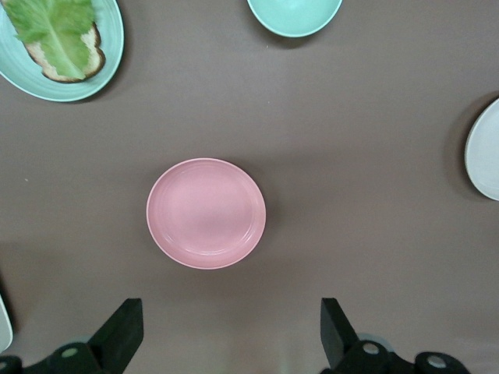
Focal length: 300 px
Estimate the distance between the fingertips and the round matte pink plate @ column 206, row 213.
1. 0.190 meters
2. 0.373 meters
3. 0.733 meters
2
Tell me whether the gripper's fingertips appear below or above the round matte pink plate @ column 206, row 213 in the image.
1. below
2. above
1
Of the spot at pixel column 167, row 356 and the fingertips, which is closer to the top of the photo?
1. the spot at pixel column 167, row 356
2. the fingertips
2
